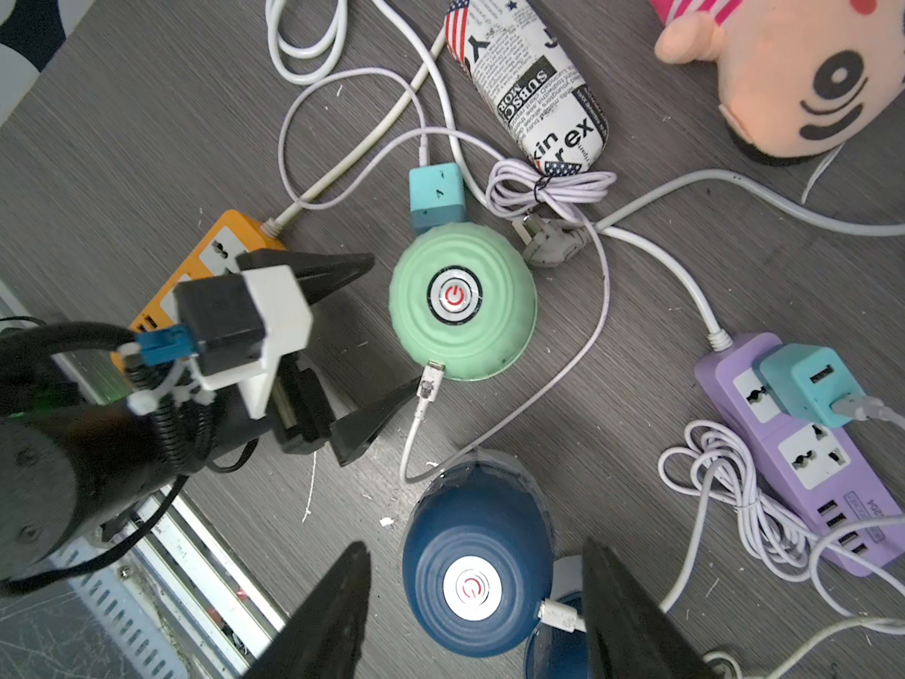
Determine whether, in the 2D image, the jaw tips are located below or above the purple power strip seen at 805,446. below
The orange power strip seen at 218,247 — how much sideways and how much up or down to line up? 215 mm to the left, 15 mm up
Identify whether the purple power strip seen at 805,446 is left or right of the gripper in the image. right
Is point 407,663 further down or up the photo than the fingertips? down
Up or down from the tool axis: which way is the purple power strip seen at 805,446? down
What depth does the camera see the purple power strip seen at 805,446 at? 252 mm
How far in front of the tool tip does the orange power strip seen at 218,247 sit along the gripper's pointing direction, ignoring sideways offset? 242 mm
